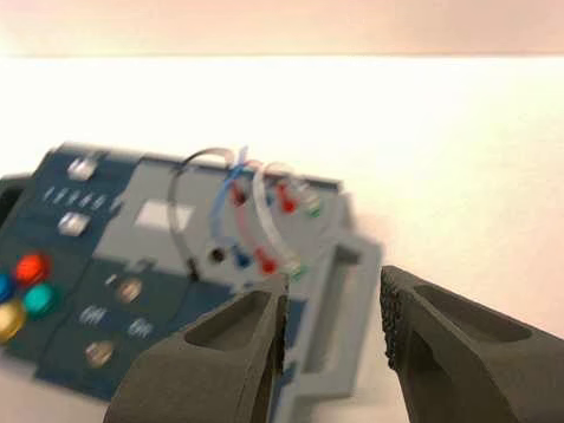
Of the spot at column 471, row 49 and the dark socket located at column 218, row 255, the one farther from the camera is the spot at column 471, row 49.
Along the camera's viewing axis, the spot at column 109, row 287 is 42.7 centimeters out.
Along the camera's viewing axis, the spot at column 485, row 405 is 7.9 centimeters out.
The range from the camera to the spot at column 361, row 52 is 59.9 centimeters.
The real-world distance between the spot at column 136, row 157 and the dark socket located at column 218, row 255 is approximately 14.4 centimeters.
Along the camera's viewing axis, the spot at column 136, row 157 is 49.0 centimeters out.
From the viewpoint of this photo, the spot at column 135, row 327 is 40.4 centimeters away.
